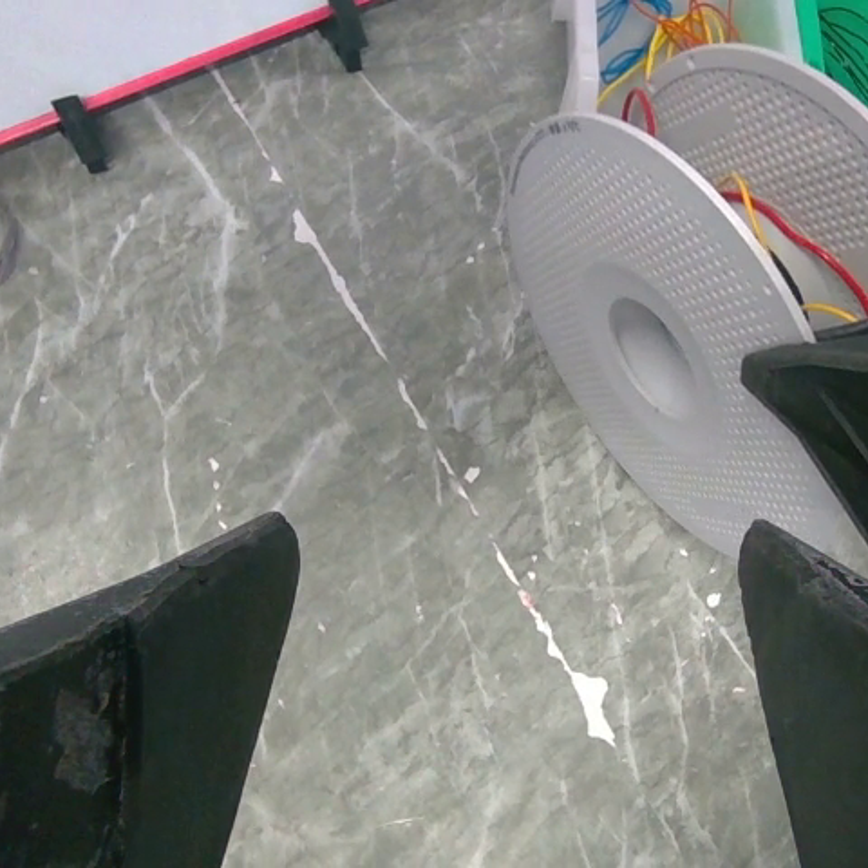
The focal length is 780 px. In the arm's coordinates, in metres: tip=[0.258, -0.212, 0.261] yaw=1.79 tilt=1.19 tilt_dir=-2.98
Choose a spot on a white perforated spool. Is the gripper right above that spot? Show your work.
White perforated spool: at (760, 118)
Where the gripper would land: (457, 618)
Offset right in the image ≈ 0.093 m
Offset up in the image ≈ 0.167 m
Image right, in the arm's axes = (cos(yaw), sin(yaw)) = (cos(1.79), sin(1.79)) = (-0.217, 0.976)
Image up, in the arm's axes = (-sin(yaw), cos(yaw)) = (-0.976, -0.217)
Move = offset right * image right + offset up * image up = 0.093 * (-0.217, 0.976) + 0.167 * (-0.976, -0.217) = (-0.183, 0.055) m
New position = tip + move = (0.258, -0.212) + (-0.183, 0.055) = (0.075, -0.157) m
Length of the move = sqrt((-0.183)^2 + 0.055^2) = 0.191 m
Lined up (within 0.02 m)? 0.191 >= 0.02, so no
